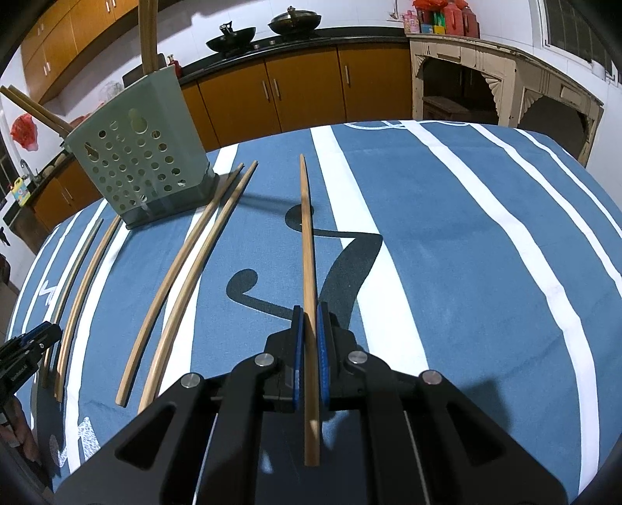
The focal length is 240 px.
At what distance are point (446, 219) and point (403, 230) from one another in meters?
0.040

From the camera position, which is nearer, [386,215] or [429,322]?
[429,322]

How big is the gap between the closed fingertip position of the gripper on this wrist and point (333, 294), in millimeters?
20

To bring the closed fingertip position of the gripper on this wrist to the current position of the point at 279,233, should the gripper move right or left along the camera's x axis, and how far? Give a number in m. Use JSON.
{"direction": "left", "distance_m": 0.024}

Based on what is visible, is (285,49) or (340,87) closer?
(285,49)

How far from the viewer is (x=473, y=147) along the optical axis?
23.7cm

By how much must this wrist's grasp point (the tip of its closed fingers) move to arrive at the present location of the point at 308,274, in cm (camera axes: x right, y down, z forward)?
(-0.3, -2.3, 1.8)

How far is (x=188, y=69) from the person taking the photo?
1.217 metres

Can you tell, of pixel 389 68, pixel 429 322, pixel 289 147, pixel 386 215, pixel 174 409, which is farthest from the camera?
pixel 389 68

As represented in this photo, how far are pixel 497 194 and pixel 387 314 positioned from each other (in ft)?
0.562

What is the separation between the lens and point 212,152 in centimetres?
31.2

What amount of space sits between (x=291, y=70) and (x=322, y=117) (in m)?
0.334

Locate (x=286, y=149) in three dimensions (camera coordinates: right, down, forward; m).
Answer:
(-0.029, -0.125, 0.273)

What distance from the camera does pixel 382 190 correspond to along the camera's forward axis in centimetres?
19.6

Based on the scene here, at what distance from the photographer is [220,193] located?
22.7 cm

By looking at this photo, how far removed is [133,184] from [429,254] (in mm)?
274

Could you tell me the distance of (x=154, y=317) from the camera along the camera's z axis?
0.470ft

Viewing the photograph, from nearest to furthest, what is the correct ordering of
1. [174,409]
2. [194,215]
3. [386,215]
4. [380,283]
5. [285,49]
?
[174,409] → [380,283] → [386,215] → [194,215] → [285,49]

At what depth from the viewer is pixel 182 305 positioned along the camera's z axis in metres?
0.146

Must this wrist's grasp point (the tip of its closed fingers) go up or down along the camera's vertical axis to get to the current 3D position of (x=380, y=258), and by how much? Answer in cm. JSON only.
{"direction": "up", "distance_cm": 3.2}

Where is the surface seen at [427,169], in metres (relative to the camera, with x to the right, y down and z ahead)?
(0.118, -0.084, 0.211)

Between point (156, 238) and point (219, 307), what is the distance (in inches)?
4.89

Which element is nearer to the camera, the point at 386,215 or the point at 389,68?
the point at 386,215

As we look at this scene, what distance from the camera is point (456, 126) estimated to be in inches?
11.01

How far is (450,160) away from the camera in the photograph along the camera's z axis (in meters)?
0.218

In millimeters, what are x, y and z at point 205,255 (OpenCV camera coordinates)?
(-82, 3, 174)

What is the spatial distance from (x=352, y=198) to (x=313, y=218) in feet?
0.125
